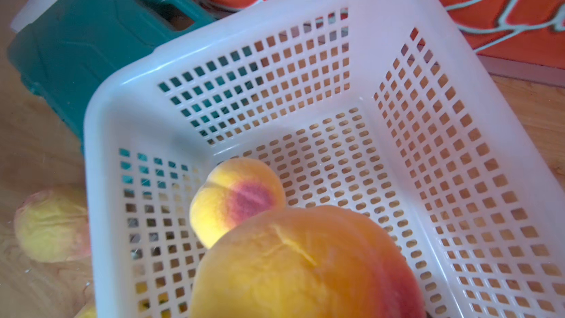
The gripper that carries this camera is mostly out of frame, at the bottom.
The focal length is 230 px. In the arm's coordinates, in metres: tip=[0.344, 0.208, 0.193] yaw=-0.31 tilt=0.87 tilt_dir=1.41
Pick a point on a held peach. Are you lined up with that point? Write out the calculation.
Held peach: at (303, 294)
Where the gripper would land, going straight down: (311, 314)
Offset right in the picture ≈ 0.004 m
Offset up in the picture ≈ 0.008 m
Picture right, in the arm's axes = (cos(yaw), sin(yaw)) = (cos(-0.31), sin(-0.31)) = (0.952, -0.305)
Picture up, in the arm's axes = (-sin(yaw), cos(yaw)) = (0.305, 0.952)
Move = offset right × picture right + offset up × picture up = 0.004 × (0.952, -0.305) + 0.008 × (0.305, 0.952) = (0.006, 0.006) m
Goal = tip + move = (0.344, 0.208) + (0.006, 0.006) = (0.350, 0.214) m
Length of the move = √(0.006² + 0.006²) = 0.008 m
Lined up (within 0.02 m)? 0.008 < 0.02, so yes
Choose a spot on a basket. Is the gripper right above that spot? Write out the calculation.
Basket: at (105, 124)
Where the gripper would land, going straight down: (311, 314)
Offset right in the picture ≈ -0.164 m
Offset up in the picture ≈ 0.115 m
Picture right, in the arm's axes = (cos(yaw), sin(yaw)) = (cos(-0.31), sin(-0.31)) = (0.952, -0.305)
Picture up, in the arm's axes = (-sin(yaw), cos(yaw)) = (0.305, 0.952)
Move = offset right × picture right + offset up × picture up = -0.164 × (0.952, -0.305) + 0.115 × (0.305, 0.952) = (-0.121, 0.160) m
Goal = tip + move = (0.344, 0.208) + (-0.121, 0.160) = (0.223, 0.368) m
Length of the move = √((-0.121)² + 0.160²) = 0.201 m
Lined up (within 0.02 m)? 0.201 ≥ 0.02, so no
